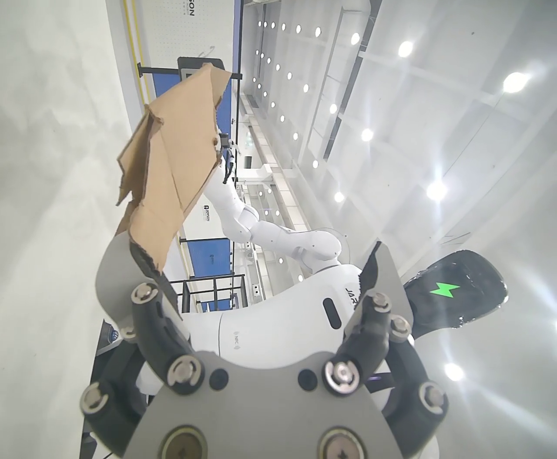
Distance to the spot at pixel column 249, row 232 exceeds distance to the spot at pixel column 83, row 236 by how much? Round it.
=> 36cm
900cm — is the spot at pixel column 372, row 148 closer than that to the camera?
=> yes
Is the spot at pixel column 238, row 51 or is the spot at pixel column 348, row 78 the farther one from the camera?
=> the spot at pixel column 348, row 78
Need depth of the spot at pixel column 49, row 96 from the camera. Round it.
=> 23cm
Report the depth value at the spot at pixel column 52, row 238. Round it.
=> 24cm
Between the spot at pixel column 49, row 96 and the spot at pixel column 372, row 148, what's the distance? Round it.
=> 507cm
